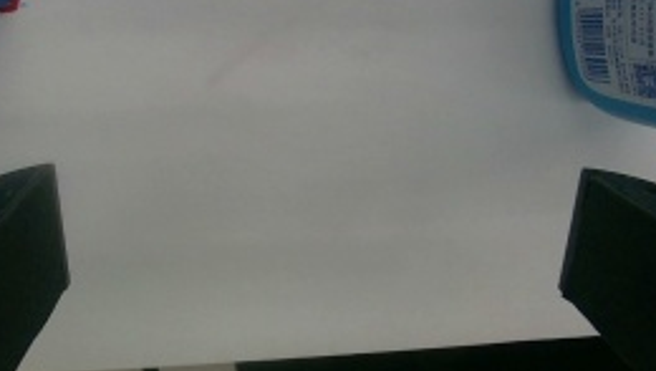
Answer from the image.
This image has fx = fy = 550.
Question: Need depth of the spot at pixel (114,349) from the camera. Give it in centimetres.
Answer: 21.3

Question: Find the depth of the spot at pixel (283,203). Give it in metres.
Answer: 0.212

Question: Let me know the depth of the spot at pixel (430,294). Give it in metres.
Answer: 0.239

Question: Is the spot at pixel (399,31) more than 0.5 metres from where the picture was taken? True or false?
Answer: False.

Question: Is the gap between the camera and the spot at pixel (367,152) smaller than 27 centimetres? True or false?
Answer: True.

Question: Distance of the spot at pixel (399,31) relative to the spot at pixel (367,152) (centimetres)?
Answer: 4.7

